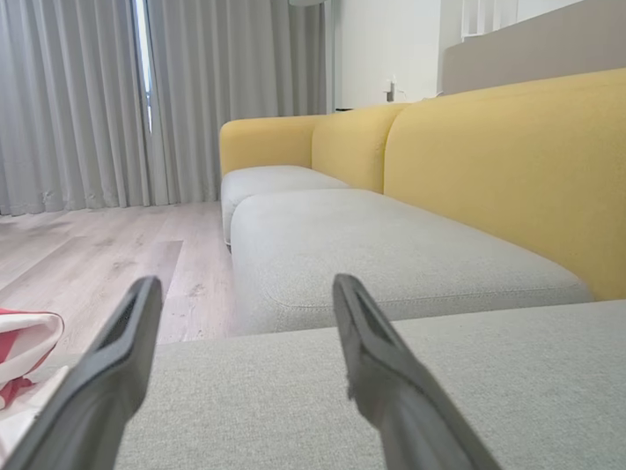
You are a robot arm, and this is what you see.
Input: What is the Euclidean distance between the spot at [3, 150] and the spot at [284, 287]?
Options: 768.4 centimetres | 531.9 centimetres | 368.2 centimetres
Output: 368.2 centimetres
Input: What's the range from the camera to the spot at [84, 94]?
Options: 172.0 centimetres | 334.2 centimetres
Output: 334.2 centimetres
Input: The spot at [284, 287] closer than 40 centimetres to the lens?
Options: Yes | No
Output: No
